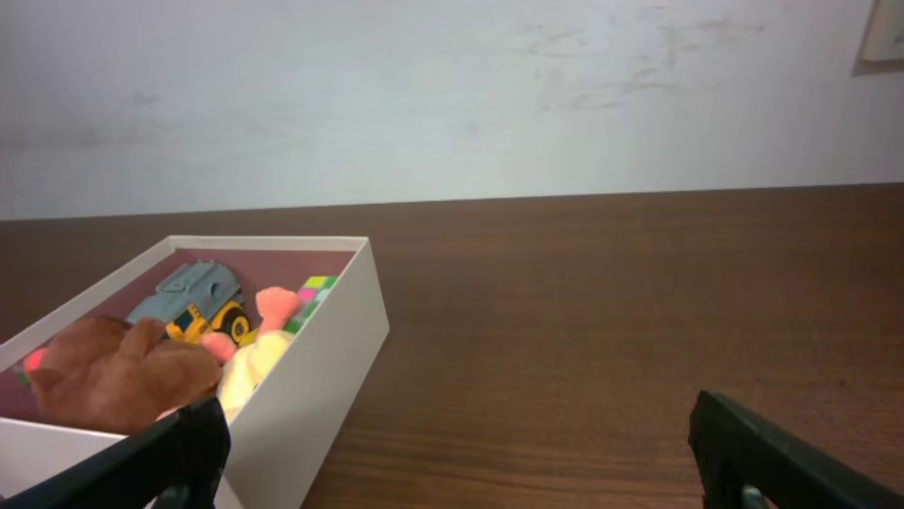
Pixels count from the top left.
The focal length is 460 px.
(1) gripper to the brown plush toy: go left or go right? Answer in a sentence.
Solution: The brown plush toy is positioned to the gripper's left.
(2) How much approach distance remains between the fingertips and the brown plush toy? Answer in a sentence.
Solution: The forward distance from the fingertips along the approach axis to the brown plush toy is 14.4 centimetres.
